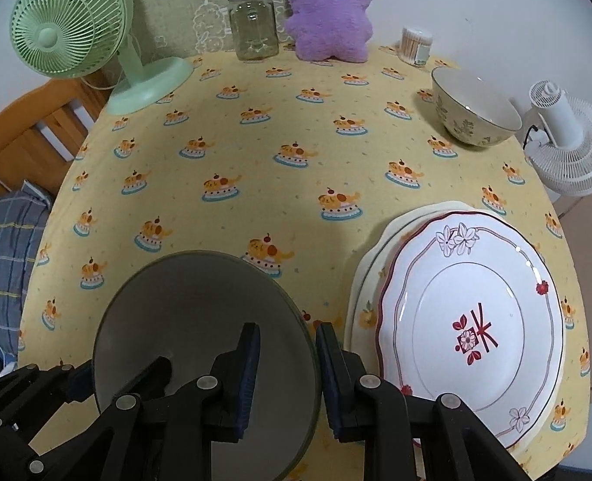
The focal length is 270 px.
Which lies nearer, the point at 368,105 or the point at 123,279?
the point at 123,279

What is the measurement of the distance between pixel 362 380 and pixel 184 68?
0.512 m

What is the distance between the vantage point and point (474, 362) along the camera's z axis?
0.149m

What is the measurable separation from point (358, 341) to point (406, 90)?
36.3 cm

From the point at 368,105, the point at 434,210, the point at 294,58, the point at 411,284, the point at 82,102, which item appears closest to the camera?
the point at 411,284

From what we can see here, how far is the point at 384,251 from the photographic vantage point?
0.175m

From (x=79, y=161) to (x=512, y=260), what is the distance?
544 millimetres

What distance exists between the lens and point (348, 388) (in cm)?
7.1

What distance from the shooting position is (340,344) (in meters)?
0.185

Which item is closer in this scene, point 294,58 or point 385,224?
point 385,224

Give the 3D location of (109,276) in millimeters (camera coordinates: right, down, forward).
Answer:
(-184, 32, 217)

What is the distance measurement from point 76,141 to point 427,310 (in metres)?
0.850

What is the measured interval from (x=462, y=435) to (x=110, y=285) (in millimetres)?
281

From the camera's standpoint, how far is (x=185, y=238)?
0.231 m

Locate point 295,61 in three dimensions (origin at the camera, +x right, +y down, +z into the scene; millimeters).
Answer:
(2, -303, 377)

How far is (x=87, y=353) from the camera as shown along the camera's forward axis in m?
0.182

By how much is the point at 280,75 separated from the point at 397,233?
31.3 cm

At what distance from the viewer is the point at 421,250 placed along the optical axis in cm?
16.2

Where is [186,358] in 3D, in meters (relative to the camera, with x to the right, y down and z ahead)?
(-0.062, 0.066, 0.133)

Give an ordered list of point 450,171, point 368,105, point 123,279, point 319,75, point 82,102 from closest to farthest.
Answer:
point 123,279 < point 450,171 < point 368,105 < point 319,75 < point 82,102

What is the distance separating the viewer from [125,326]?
0.391 feet

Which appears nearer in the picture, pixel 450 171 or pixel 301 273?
pixel 301 273

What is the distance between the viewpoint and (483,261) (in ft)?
0.575
